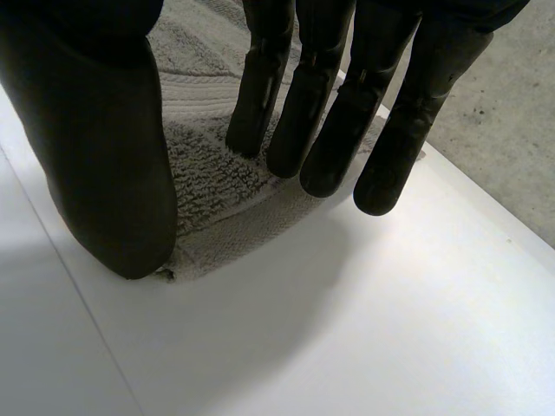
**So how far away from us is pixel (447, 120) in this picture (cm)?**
51.4

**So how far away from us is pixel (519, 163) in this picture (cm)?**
46.7

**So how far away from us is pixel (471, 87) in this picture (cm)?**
48.9

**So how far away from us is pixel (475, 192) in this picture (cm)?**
45.9

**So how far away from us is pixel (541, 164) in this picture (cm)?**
45.3

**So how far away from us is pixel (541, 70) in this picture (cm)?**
44.0

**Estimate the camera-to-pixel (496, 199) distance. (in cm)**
48.9

